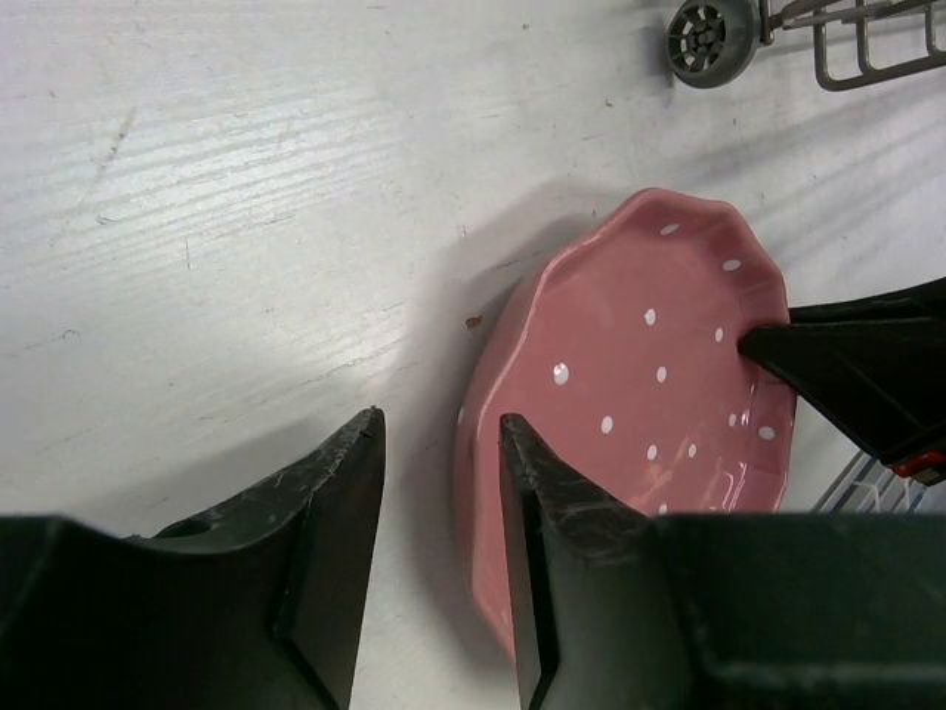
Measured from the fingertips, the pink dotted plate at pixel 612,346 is 9.3 centimeters away.
